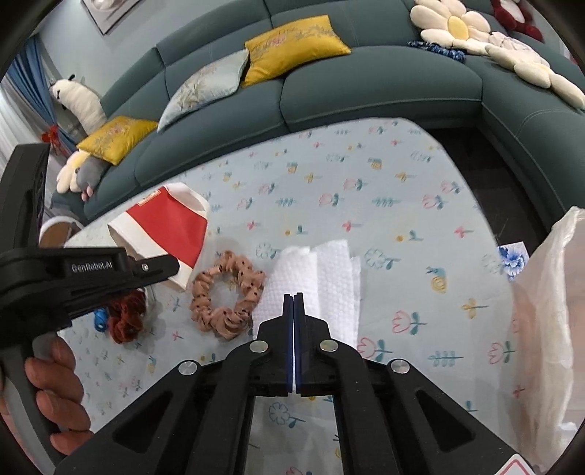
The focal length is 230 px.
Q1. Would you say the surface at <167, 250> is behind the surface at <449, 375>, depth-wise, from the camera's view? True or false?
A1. true

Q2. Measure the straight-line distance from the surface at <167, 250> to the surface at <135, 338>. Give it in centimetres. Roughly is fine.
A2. around 13cm

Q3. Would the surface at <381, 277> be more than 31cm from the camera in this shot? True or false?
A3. false

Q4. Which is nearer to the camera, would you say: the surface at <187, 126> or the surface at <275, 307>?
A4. the surface at <275, 307>

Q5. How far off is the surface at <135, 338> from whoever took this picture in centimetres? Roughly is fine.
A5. around 20cm

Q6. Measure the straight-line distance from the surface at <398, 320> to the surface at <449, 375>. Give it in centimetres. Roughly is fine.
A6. around 5cm

